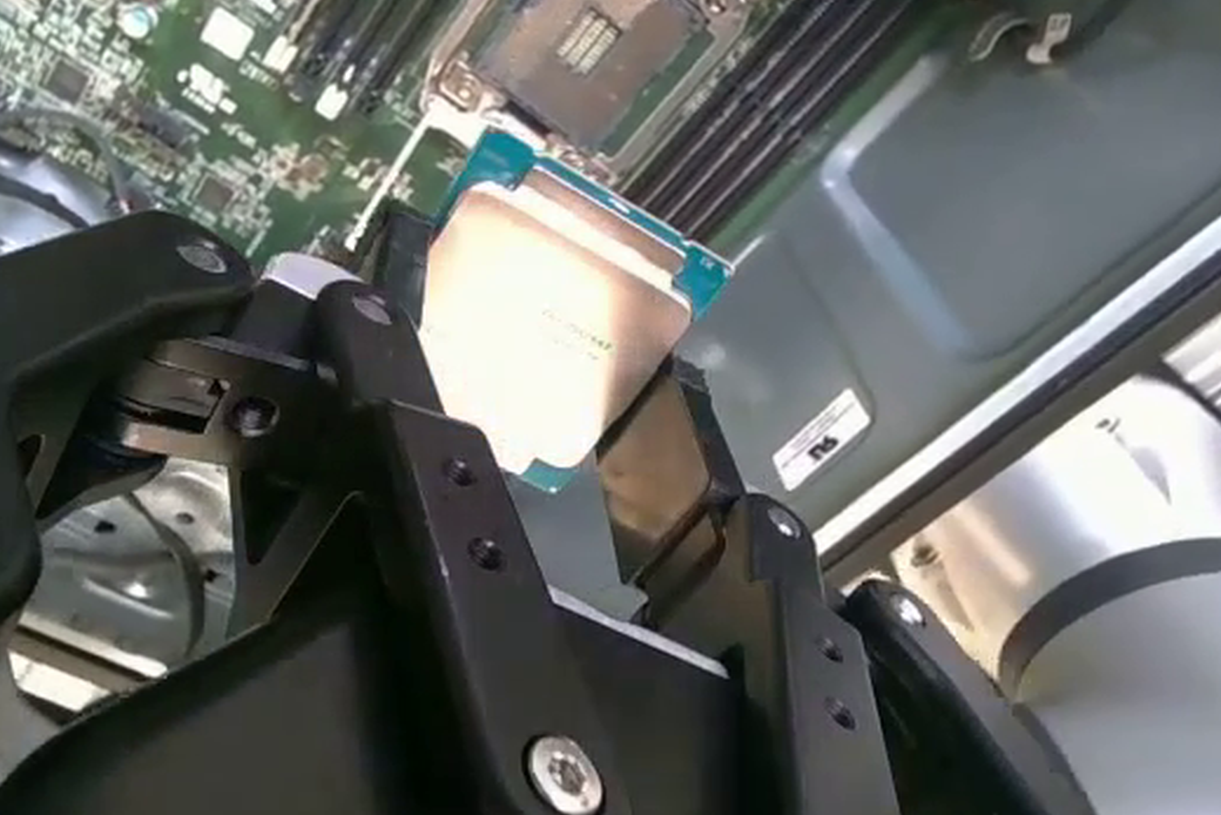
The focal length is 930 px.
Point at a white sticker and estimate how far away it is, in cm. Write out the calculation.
Pixel: (841, 423)
Opposite edges: (780, 478), (861, 404)
Apparent size = √((861 - 780)² + (478 - 404)²) = 110 px
Actual size ≈ 3.0 cm
Depth = focal length × actual size / apparent size = 930 × 3.0 / 110 = 25.4 cm
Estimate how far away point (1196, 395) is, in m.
0.396
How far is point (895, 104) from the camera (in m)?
0.309
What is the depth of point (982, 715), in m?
0.100
